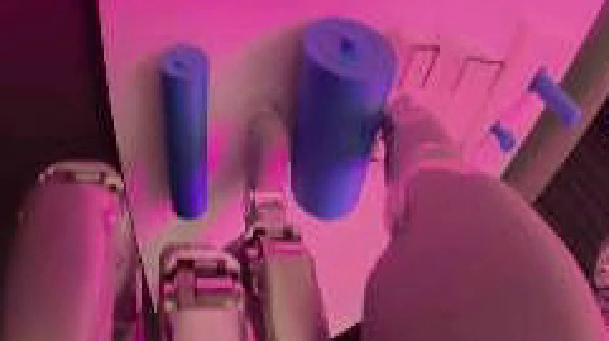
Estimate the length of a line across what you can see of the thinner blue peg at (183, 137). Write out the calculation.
True size ≈ 5.0 cm
Edges: (183, 44), (183, 218)
Size in the image = 218 - 44 = 174 px
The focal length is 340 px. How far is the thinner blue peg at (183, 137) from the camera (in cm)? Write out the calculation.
Depth = focal length · true size / size in the image = 340 · 5.0 / 174 = 9.8 cm
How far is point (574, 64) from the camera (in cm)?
30.0
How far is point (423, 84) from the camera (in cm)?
15.3
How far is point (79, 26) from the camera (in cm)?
7.3
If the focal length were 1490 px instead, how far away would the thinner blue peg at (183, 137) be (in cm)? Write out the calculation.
Depth = focal length · true size / size in the image = 1490 · 5.0 / 174 = 42.8 cm
